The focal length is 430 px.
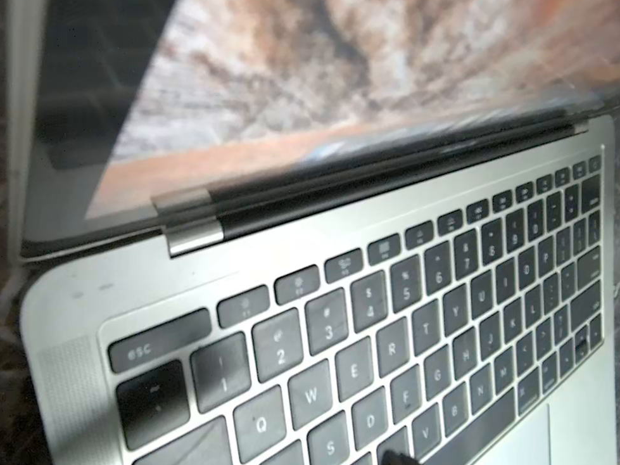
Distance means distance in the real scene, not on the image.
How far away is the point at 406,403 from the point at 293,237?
0.258 feet

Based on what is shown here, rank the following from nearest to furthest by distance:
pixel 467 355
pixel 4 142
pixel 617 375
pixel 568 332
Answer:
pixel 4 142
pixel 467 355
pixel 568 332
pixel 617 375

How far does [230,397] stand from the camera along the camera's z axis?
110mm

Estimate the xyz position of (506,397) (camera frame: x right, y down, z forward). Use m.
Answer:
(0.085, 0.070, 0.218)

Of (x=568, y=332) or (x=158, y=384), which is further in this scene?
(x=568, y=332)

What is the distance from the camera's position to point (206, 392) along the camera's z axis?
0.105 metres

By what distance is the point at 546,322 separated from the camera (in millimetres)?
241

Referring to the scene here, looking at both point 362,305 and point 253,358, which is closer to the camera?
point 253,358

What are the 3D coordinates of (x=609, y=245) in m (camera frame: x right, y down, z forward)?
(0.168, 0.007, 0.292)

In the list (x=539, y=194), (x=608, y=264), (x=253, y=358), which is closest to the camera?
(x=253, y=358)

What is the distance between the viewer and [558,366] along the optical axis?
0.835 ft

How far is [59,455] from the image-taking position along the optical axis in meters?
0.082

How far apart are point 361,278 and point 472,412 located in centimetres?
9.1

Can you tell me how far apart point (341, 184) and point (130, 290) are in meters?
0.079

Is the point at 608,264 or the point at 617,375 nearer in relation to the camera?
the point at 608,264

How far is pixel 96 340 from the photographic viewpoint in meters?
0.087

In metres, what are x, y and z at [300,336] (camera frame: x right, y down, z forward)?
(-0.004, 0.029, 0.128)

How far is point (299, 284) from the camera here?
0.127 m

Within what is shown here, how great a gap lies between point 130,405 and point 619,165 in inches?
13.08

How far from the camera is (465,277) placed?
7.38 inches

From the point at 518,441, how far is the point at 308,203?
0.169 meters

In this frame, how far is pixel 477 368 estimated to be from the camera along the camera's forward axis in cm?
19.8

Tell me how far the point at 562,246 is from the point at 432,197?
0.357ft
